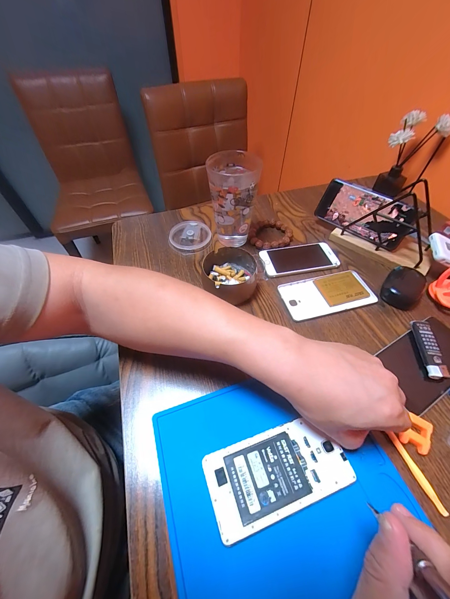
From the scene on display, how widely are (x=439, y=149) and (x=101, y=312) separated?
72.8 centimetres

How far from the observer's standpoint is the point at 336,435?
227mm

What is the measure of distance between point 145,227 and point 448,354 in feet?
1.792

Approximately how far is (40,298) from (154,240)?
0.965 ft

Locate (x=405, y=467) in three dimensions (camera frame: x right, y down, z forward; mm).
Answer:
(190, 176, 250)

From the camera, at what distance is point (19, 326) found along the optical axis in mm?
212

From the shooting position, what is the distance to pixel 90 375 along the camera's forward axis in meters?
0.556

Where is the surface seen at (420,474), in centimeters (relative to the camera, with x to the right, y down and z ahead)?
(20.1, 18.0, 24.5)

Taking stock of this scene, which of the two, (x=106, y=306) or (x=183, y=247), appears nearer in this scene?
(x=106, y=306)

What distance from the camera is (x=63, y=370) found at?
52.9 cm

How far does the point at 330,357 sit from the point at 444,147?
598mm

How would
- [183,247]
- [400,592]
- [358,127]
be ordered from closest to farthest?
[400,592]
[183,247]
[358,127]

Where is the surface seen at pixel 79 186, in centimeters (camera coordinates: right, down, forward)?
(-80.5, -62.4, 131.9)

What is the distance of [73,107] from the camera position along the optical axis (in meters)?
1.116

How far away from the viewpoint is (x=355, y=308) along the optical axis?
0.373m

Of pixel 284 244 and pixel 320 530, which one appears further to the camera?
pixel 284 244

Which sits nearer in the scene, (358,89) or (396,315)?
(396,315)

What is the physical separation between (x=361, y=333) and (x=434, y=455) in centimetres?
15.2

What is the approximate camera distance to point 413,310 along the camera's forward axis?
1.218 feet

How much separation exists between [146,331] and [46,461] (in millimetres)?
200

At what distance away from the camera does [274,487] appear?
0.772 ft

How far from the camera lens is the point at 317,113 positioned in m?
1.154

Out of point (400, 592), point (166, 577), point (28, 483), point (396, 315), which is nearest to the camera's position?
point (400, 592)
